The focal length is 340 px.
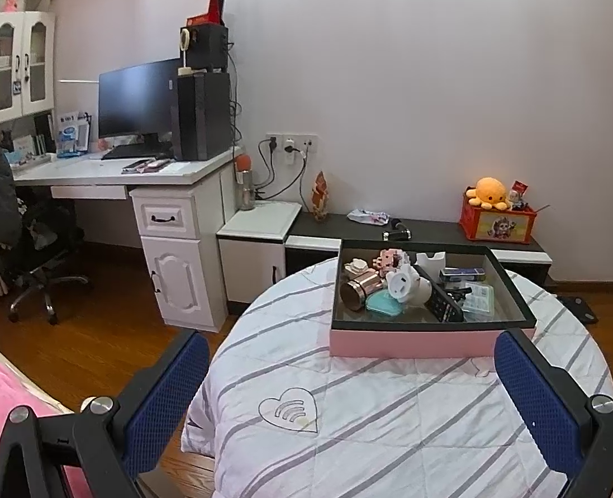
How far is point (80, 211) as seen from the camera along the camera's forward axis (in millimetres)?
2060

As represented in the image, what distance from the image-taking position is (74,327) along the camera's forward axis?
146.9 centimetres

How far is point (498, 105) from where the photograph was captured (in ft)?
4.382

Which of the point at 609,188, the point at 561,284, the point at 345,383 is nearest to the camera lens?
the point at 345,383

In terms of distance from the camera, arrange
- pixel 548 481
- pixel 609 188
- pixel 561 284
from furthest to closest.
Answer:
pixel 561 284 > pixel 609 188 > pixel 548 481

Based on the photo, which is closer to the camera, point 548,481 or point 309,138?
point 548,481

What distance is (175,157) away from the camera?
54.71 inches

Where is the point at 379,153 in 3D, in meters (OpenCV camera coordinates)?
(0.340, -0.451, 1.555)

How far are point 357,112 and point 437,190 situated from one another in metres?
0.542

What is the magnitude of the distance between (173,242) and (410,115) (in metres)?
1.177

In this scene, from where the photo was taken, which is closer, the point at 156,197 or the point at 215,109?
the point at 156,197

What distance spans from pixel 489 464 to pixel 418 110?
4.870 feet

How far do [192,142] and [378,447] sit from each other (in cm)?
134.1

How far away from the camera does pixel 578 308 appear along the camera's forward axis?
148.2 cm

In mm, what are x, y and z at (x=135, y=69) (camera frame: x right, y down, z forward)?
(-897, -882, 1418)

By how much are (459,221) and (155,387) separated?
1.753m

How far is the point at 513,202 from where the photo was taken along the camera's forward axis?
143.3 centimetres

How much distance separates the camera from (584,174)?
136.3 cm

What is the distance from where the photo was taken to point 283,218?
158.0cm

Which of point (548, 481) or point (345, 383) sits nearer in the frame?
point (548, 481)

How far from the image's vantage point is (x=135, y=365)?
1309 mm

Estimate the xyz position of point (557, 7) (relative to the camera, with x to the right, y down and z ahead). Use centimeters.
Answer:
(118.5, -118.2, 102.3)

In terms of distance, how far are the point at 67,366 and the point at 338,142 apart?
1667mm
